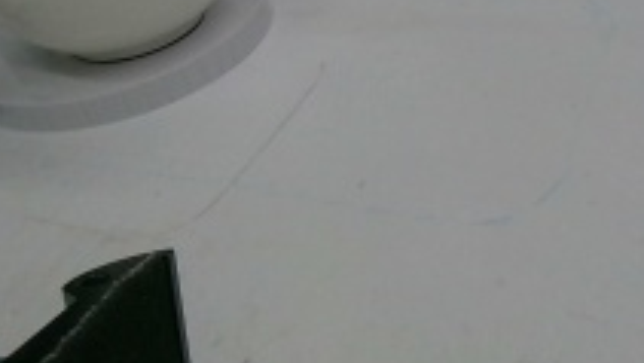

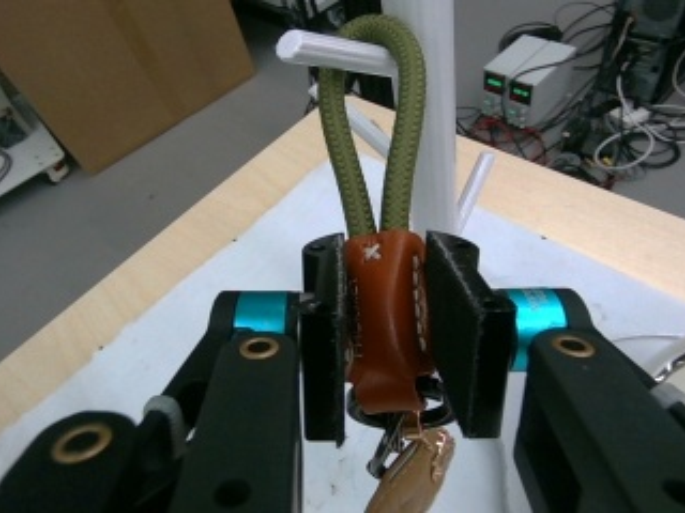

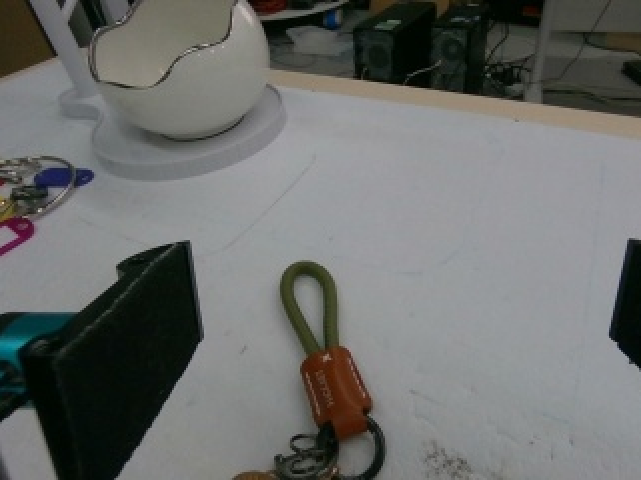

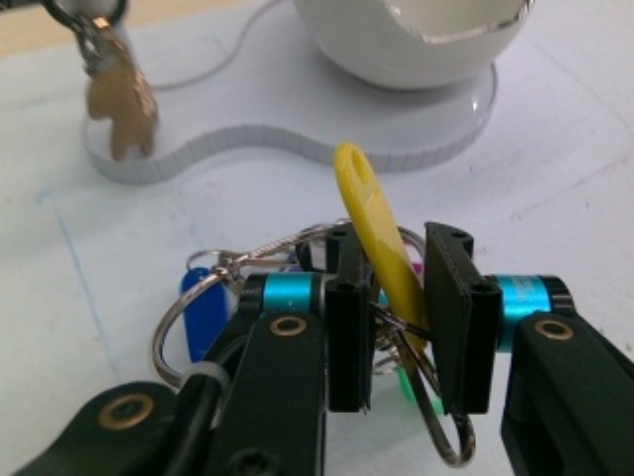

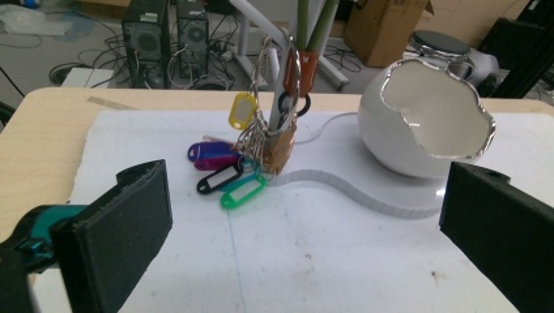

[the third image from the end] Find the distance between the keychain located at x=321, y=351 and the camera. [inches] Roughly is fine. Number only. 8
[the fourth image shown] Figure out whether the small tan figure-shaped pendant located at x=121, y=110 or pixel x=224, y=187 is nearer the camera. small tan figure-shaped pendant located at x=121, y=110
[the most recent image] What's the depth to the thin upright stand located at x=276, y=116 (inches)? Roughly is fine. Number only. 10
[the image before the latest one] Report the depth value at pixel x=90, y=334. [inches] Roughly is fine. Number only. 8
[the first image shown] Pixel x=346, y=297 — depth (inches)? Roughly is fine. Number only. 9
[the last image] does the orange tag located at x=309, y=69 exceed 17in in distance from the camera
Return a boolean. False
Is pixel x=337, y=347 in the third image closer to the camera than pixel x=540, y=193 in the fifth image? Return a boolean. True
